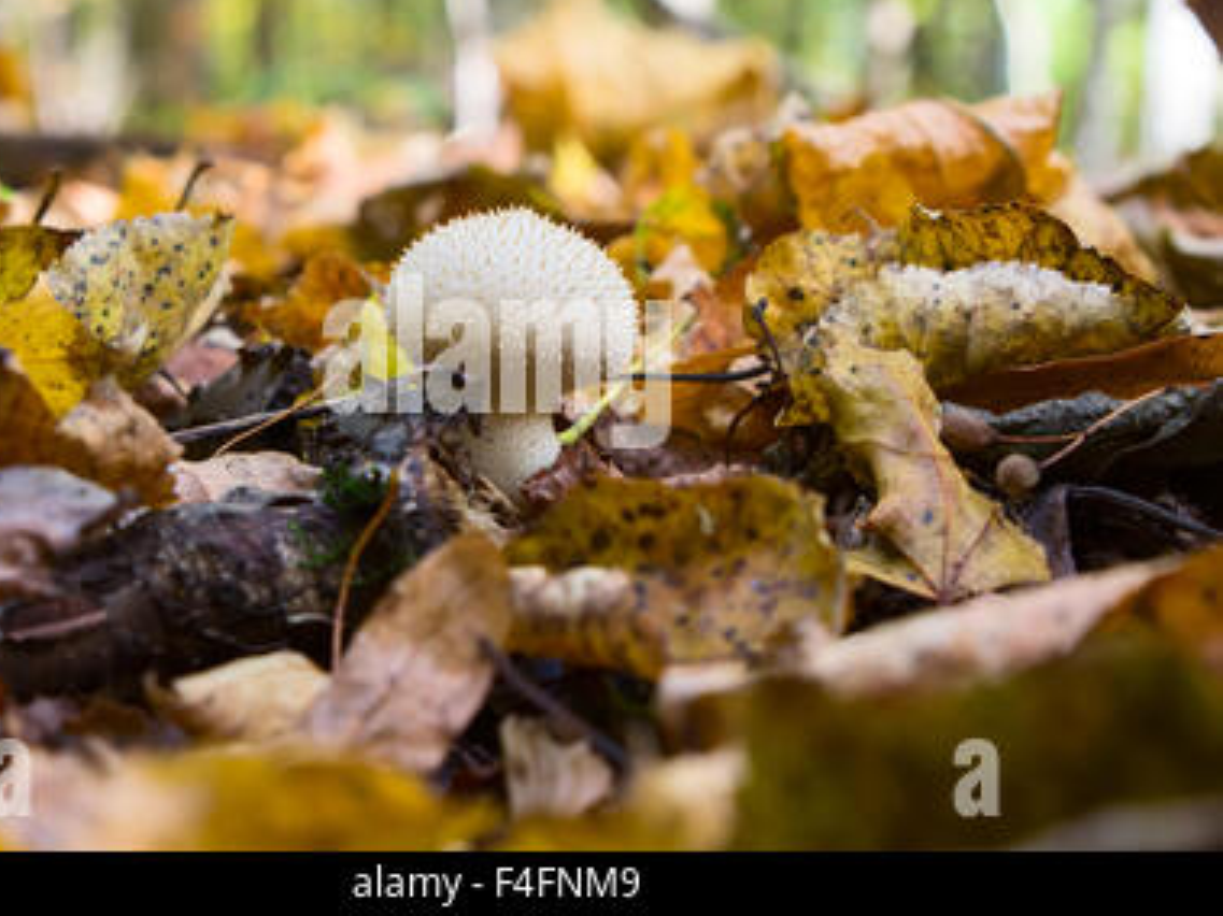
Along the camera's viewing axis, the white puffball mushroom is 0.28 m out.
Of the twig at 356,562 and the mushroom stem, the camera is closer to the twig.
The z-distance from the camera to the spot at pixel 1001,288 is 0.28 m.
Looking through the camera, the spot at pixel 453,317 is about 0.28 m away.
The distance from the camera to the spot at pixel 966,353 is 0.29 m.
